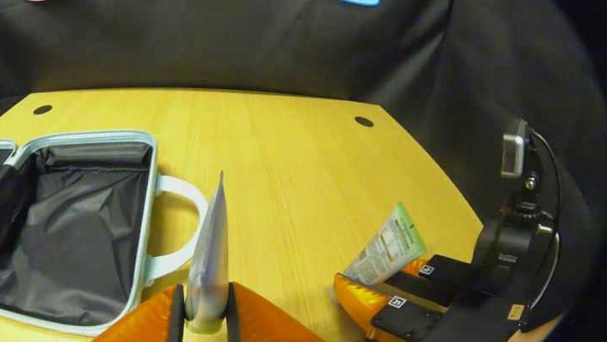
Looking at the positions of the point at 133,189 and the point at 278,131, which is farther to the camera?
the point at 278,131

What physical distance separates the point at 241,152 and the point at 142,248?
0.316 meters

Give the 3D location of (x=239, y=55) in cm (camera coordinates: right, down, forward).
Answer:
(-14.4, -33.7, 63.0)

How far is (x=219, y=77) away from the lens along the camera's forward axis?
2.164ft

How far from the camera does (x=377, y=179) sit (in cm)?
54.6

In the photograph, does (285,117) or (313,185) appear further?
(285,117)

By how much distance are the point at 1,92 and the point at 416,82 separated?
1.377 m

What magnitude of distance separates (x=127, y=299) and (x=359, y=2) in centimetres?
85.7

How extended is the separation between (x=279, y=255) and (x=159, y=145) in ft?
1.061

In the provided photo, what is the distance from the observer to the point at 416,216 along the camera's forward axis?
485mm

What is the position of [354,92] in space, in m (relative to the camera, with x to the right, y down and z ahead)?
(0.174, -0.274, 0.827)

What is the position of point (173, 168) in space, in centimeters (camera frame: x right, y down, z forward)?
(-21.9, -0.4, 42.1)

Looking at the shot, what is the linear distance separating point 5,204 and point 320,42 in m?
0.788

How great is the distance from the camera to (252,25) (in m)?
0.581

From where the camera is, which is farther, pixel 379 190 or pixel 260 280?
pixel 379 190

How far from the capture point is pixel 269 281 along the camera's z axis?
12.38 inches

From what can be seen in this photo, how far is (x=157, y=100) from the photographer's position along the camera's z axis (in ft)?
1.954

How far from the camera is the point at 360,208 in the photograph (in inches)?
18.30

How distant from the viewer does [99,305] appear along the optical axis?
19.2 cm

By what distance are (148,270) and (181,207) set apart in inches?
5.63

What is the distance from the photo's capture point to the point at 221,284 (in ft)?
0.341
